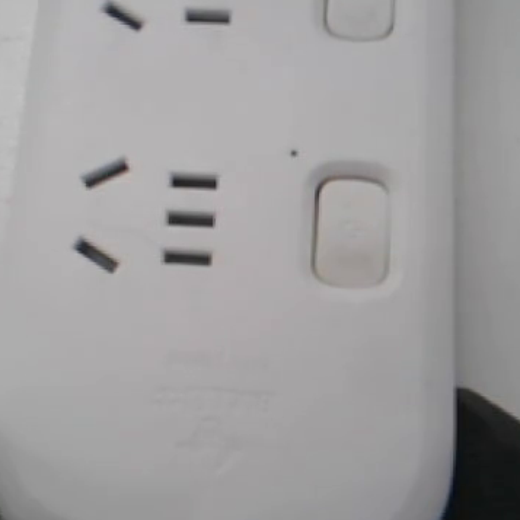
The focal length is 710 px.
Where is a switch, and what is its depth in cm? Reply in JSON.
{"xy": [353, 217], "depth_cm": 11.0}
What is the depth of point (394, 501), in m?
0.10
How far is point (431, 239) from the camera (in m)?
0.11
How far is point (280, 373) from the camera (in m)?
0.10
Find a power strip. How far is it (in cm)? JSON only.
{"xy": [220, 385], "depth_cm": 10.2}
